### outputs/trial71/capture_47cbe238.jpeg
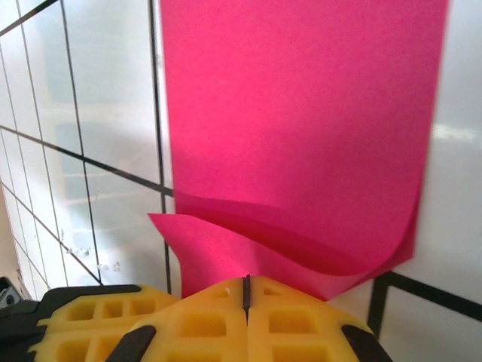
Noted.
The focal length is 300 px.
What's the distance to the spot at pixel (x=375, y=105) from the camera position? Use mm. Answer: 68 mm
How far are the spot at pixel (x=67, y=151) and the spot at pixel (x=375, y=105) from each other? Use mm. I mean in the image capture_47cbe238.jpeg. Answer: 227 mm
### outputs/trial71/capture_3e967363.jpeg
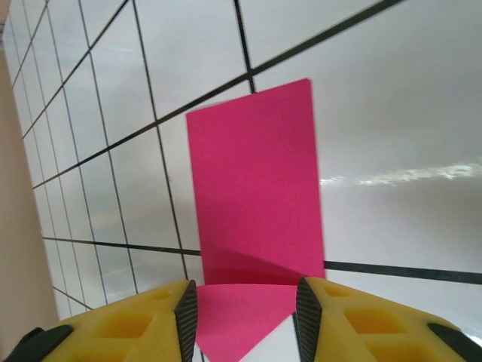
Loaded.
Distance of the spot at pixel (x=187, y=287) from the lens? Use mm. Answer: 83 mm
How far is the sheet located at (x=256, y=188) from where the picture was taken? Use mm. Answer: 164 mm
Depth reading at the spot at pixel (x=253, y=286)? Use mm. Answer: 175 mm
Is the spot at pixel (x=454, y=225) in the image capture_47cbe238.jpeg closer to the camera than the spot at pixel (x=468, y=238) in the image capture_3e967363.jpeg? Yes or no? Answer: yes
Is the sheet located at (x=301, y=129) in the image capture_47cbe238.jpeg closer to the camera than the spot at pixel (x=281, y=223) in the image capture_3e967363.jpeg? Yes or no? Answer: yes
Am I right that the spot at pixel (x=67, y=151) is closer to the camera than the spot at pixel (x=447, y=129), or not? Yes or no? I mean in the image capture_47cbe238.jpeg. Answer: no
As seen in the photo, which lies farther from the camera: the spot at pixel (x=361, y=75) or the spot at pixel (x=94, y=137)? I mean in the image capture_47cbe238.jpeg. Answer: the spot at pixel (x=94, y=137)
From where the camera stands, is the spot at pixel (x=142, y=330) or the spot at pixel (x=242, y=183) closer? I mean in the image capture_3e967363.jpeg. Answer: the spot at pixel (x=142, y=330)
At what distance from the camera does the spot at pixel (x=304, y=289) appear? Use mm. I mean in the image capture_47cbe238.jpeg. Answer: 90 mm
